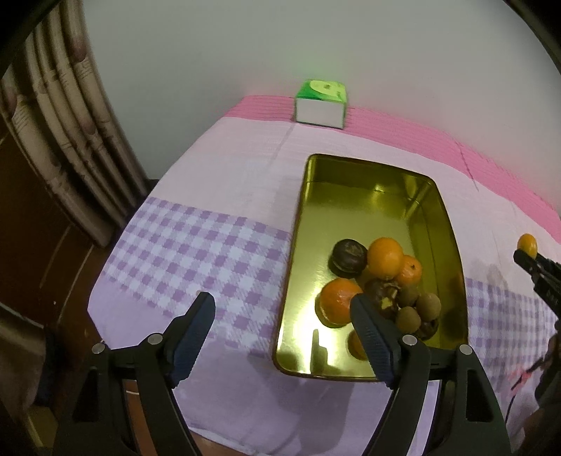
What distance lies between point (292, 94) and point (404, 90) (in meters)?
0.273

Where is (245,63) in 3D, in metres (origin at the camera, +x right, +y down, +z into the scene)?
(-0.088, -0.429, 0.399)

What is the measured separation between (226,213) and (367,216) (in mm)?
175

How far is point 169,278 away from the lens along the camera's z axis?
21.5 cm

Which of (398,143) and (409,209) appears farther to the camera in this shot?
(398,143)

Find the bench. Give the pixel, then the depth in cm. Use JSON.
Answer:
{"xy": [217, 196], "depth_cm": 27.5}

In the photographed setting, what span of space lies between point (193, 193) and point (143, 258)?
0.113 meters

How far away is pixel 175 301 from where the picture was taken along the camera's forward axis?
0.660 feet

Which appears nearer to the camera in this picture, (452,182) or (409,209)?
(409,209)

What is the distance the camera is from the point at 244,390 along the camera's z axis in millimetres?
155

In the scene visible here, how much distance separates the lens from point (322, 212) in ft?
0.842

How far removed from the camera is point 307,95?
33.2 centimetres

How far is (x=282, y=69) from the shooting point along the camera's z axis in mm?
398

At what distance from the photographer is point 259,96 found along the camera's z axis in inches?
18.42

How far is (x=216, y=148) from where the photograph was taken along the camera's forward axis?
338 mm

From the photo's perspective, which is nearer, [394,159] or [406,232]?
[406,232]

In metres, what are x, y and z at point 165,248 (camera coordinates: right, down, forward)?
(-0.140, 0.014, 0.235)

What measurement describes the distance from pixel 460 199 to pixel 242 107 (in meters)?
0.495
